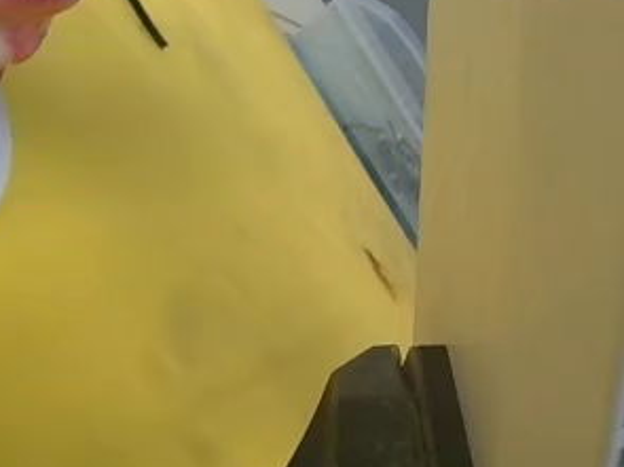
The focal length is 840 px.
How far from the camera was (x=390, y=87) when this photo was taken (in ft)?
1.659

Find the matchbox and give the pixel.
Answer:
[546,328]

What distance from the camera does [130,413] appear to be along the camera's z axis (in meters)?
0.196

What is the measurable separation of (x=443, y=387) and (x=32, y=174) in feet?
0.578

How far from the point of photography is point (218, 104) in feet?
1.180

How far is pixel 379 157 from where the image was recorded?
51.0cm

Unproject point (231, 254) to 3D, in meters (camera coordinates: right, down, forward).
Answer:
(-0.027, 0.008, 0.286)

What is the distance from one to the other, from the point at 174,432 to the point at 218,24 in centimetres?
26.1

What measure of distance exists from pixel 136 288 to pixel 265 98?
201 mm

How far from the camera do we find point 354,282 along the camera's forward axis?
36.5 cm

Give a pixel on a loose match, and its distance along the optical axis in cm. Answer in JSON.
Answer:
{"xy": [136, 5], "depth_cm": 34.6}

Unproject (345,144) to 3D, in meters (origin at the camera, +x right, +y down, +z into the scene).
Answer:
(0.020, -0.049, 0.481)

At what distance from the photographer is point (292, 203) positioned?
36.1 centimetres

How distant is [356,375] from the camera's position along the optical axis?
7.8cm

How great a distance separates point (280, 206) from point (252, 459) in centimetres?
14.5

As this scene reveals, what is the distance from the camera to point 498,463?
0.059 m
